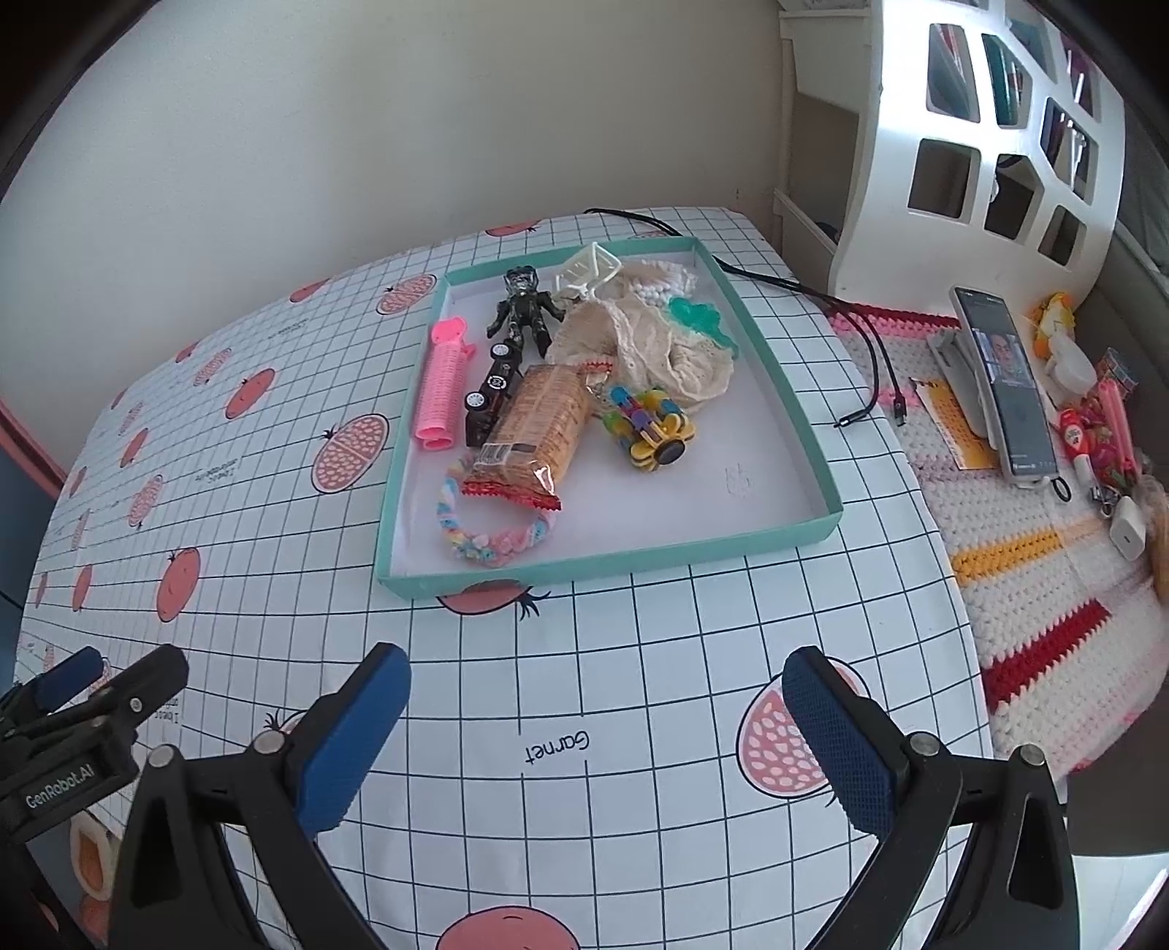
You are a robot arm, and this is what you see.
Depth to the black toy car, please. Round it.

~10 inches.

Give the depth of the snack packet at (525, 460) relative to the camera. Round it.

~8 inches.

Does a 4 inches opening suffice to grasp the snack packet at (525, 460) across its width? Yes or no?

Yes.

